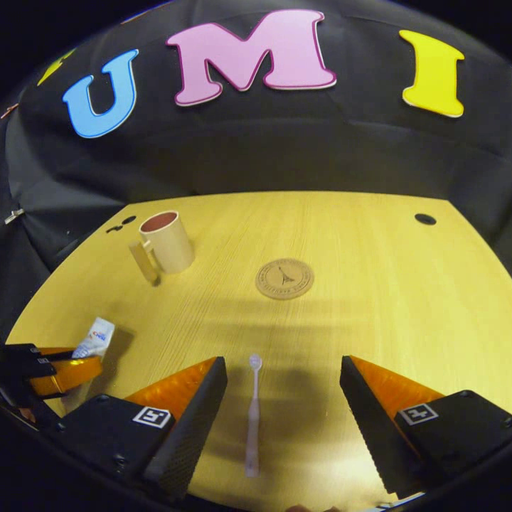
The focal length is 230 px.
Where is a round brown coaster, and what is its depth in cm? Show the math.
Location: (286, 274)
Edges: (256, 278), (313, 278)
Apparent size = 313 - 256 = 57 px
True size: about 8.5 cm
Distance from the camera = focal length * true size / apparent size = 230 * 8.5 / 57 = 34.3 cm
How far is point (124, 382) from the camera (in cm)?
20.9
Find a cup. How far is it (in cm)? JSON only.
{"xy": [166, 242], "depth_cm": 33.5}
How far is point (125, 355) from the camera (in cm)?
24.5
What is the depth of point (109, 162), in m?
0.505
